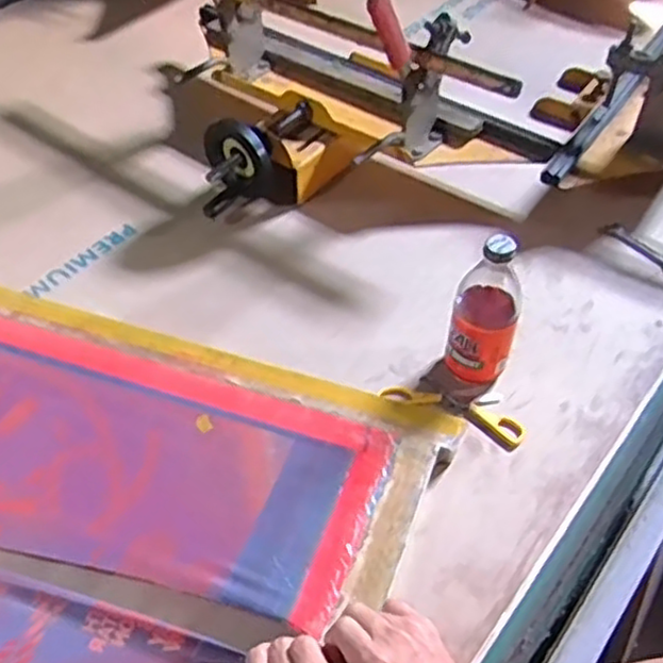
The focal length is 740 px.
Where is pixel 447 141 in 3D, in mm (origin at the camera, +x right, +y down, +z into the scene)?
(148, -236, 980)

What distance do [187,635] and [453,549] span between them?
24.7 cm

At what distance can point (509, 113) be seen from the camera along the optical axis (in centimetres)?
107.8

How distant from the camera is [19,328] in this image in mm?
815

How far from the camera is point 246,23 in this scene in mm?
1078

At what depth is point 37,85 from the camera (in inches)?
46.81

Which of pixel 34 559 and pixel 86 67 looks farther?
pixel 86 67

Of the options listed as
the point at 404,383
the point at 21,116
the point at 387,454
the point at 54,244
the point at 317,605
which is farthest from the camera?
the point at 21,116

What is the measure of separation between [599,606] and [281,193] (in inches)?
24.65

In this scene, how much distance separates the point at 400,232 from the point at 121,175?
38.8 cm

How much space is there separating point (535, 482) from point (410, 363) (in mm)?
192

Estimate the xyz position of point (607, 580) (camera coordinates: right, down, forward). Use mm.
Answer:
(264, 239, 680)

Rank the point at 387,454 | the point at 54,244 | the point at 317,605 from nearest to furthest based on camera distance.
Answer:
the point at 317,605 < the point at 387,454 < the point at 54,244

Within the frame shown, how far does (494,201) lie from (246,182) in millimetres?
317

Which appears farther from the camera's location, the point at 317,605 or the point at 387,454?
the point at 387,454

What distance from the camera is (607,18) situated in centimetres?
140.1

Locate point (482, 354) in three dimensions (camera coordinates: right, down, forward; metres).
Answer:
(0.153, 0.026, 0.749)

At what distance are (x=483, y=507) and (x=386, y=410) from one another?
0.438ft

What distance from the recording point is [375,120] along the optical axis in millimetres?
1017

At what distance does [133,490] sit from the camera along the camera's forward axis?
673 millimetres

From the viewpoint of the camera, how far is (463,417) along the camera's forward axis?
754mm

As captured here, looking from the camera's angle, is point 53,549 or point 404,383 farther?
point 404,383

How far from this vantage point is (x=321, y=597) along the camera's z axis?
1.983 feet
